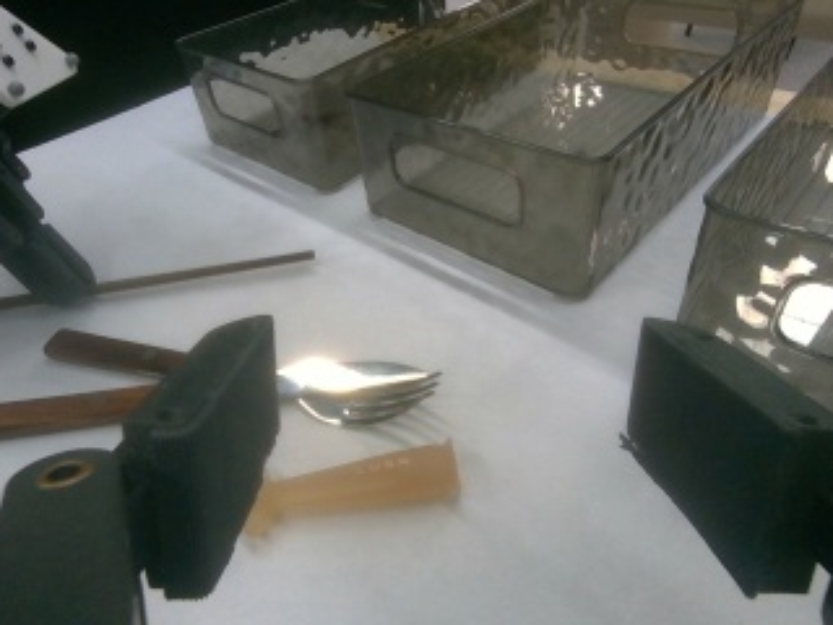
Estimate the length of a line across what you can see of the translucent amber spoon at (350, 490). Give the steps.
Real size ≈ 1.8 cm
Edges: (345, 463), (354, 512)
Apparent size = √((354 - 345)² + (512 - 463)²) = 50 px
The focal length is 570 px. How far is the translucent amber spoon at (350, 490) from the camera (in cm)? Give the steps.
Distance from the camera = focal length × real size / apparent size = 570 × 1.8 / 50 = 20.5 cm
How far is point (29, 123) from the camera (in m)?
0.528
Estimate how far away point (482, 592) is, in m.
0.184
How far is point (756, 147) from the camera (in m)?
0.222
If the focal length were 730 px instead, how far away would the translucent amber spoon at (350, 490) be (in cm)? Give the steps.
Distance from the camera = focal length × real size / apparent size = 730 × 1.8 / 50 = 26.3 cm
